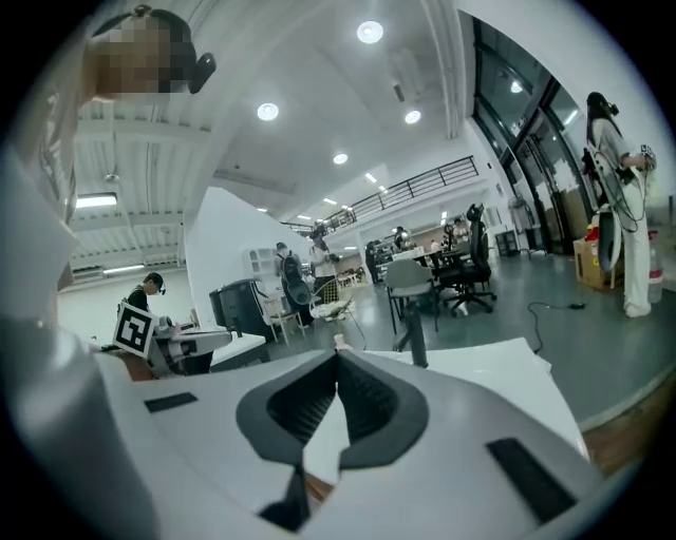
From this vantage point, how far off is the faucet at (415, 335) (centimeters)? Around 36.4cm
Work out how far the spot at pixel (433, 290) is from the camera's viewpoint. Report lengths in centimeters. Around 143.4cm
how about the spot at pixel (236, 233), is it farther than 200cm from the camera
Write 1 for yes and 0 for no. 1
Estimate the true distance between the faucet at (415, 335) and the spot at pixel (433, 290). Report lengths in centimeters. Around 129.6cm
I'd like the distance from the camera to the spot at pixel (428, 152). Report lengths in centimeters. Around 468.3cm
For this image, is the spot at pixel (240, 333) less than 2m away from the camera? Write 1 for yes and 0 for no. 1
